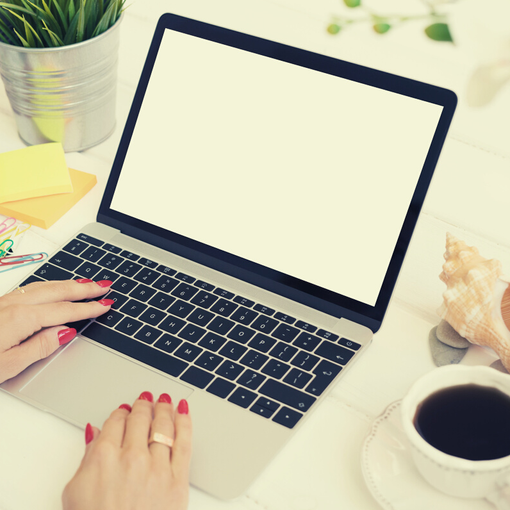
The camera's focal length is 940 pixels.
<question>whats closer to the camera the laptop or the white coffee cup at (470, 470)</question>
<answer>the white coffee cup</answer>
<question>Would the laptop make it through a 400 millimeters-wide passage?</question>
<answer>yes</answer>
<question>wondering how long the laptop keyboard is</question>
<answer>about 249 millimeters</answer>
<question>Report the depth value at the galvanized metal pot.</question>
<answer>about 936 millimeters</answer>
